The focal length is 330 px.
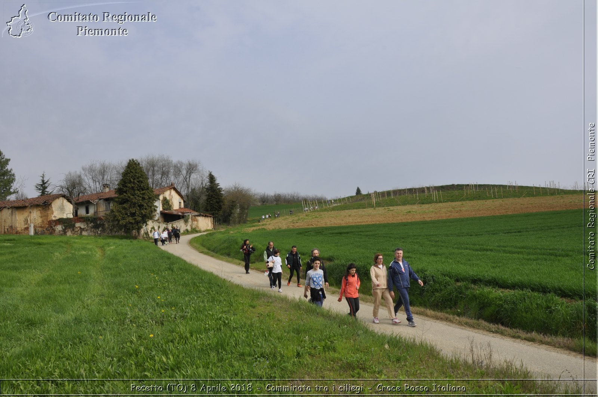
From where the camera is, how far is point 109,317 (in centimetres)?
658

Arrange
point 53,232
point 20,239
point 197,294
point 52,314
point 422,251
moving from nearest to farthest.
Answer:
point 52,314 → point 197,294 → point 422,251 → point 20,239 → point 53,232

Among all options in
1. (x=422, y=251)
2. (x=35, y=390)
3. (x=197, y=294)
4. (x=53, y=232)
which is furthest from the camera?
(x=53, y=232)

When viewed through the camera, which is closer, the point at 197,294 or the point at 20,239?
the point at 197,294

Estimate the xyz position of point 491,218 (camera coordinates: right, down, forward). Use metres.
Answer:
(19.06, 2.00, 32.88)

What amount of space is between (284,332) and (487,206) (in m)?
47.3

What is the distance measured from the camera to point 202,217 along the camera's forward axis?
182 feet

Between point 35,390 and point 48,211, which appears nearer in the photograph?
point 35,390

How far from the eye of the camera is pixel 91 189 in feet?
258

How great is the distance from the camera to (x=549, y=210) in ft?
115

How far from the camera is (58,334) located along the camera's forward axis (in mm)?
5488

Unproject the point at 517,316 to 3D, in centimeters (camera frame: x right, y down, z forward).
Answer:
(511, 275, 776)

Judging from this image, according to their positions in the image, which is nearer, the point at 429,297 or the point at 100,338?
the point at 100,338

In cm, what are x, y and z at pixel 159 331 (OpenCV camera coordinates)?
(-236, 226, 562)

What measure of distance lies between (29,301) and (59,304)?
1081 millimetres

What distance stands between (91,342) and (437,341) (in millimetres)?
6298

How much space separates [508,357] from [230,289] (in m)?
6.83

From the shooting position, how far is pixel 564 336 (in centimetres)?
675

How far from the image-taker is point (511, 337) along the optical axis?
7.03m

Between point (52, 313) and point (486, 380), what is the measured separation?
311 inches

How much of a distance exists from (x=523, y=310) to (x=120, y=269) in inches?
527

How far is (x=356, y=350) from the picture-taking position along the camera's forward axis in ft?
16.4

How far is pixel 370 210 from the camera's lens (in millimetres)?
58219
